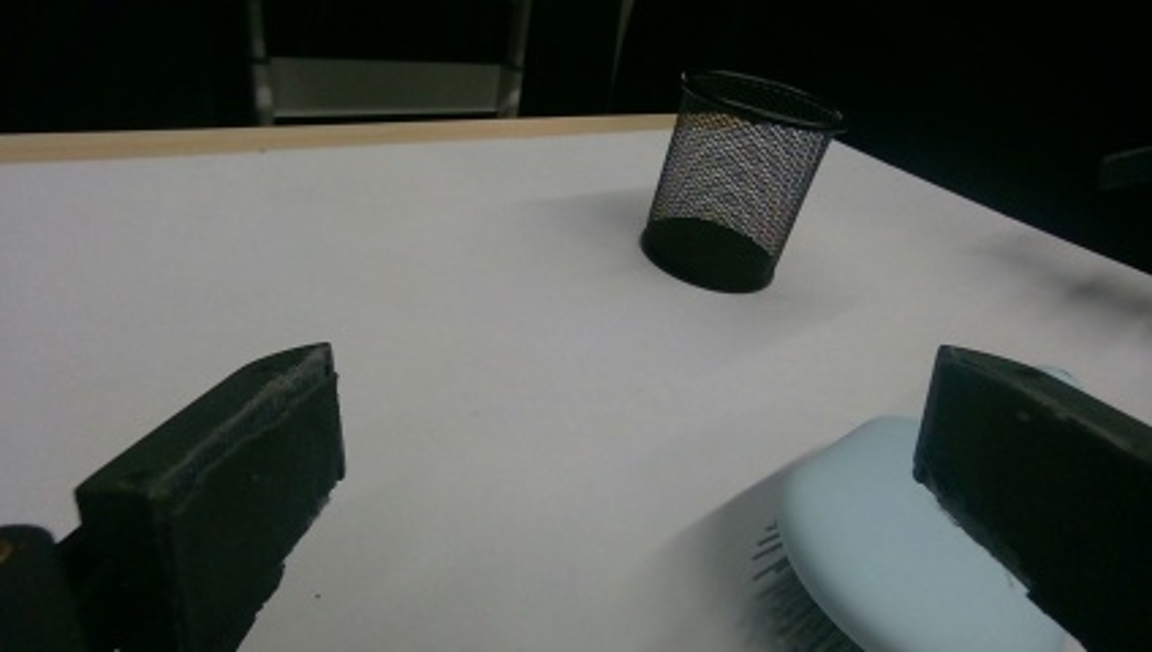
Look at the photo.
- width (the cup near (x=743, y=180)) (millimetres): 77
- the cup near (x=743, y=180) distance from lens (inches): 11.7
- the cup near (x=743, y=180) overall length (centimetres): 12.4
